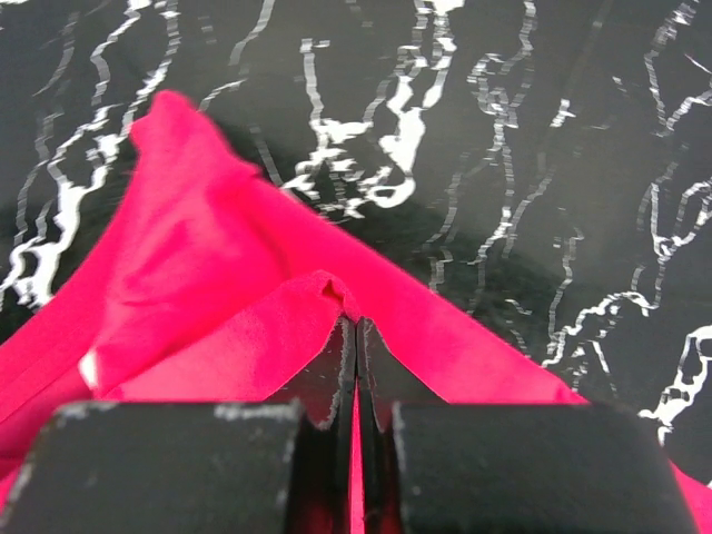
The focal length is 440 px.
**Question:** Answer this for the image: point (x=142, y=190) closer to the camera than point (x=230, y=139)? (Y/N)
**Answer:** Y

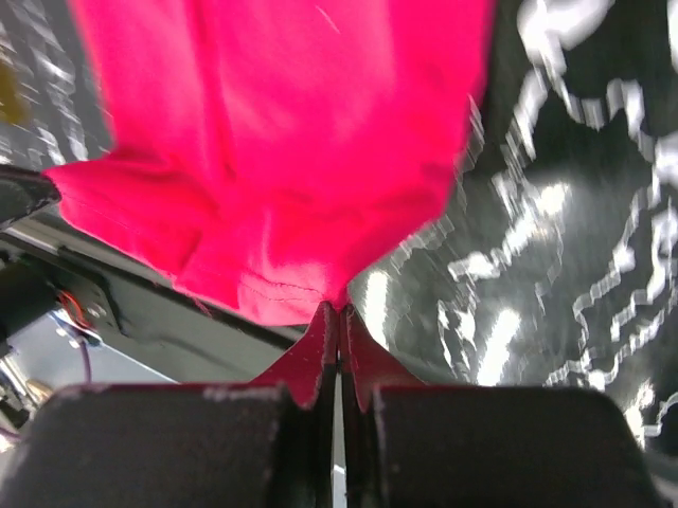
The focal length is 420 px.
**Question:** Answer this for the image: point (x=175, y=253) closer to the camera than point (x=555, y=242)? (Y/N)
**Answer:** N

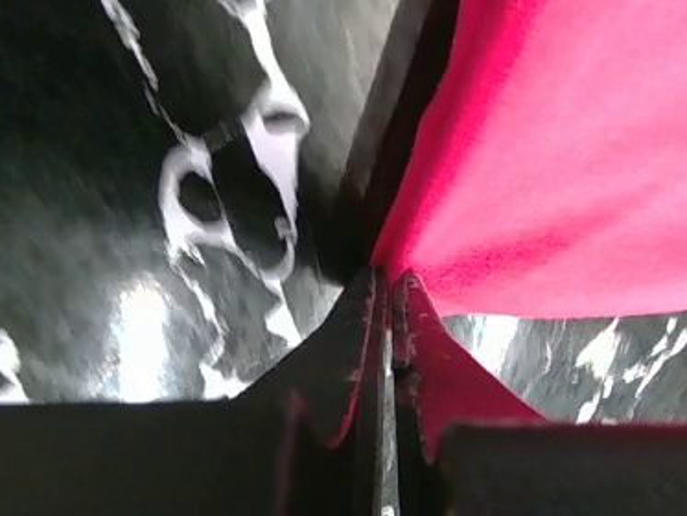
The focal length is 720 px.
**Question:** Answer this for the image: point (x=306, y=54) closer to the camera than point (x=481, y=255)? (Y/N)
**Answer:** Y

